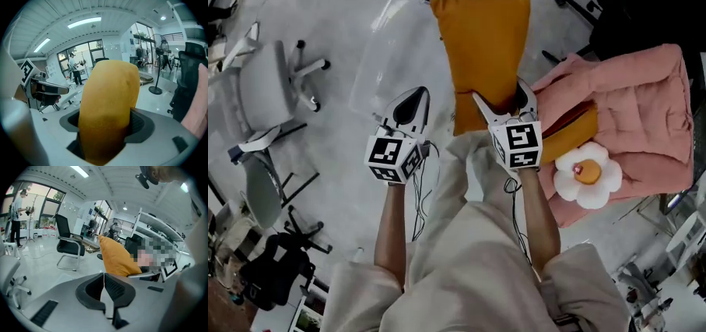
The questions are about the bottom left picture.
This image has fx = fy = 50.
distance camera to the point at (77, 209)	83.8 inches
the point at (135, 245) distance to camera	43.3 inches
estimated depth of the point at (98, 219)	205.7 inches
